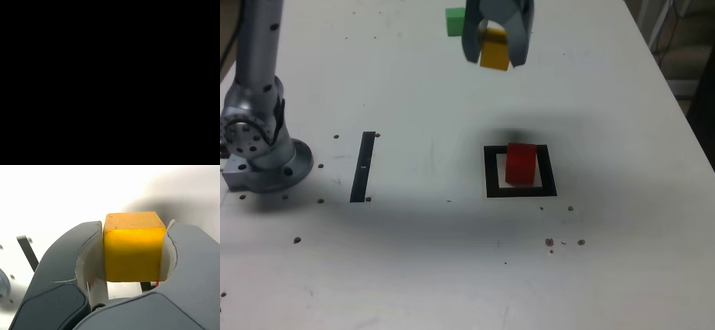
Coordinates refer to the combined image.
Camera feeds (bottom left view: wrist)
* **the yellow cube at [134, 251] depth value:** 12 centimeters
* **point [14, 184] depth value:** 28 centimeters
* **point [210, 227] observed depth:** 27 centimeters
